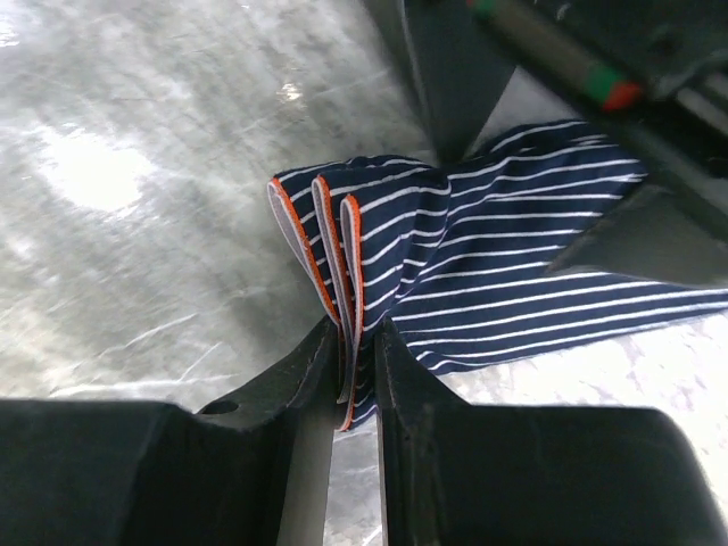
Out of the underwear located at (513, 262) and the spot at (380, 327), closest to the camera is the spot at (380, 327).
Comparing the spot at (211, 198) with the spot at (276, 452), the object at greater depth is the spot at (211, 198).
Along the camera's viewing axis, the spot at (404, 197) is 123 mm out.
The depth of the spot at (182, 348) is 146 mm.
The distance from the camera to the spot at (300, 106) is 139 mm.
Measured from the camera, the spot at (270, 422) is 61 mm away.
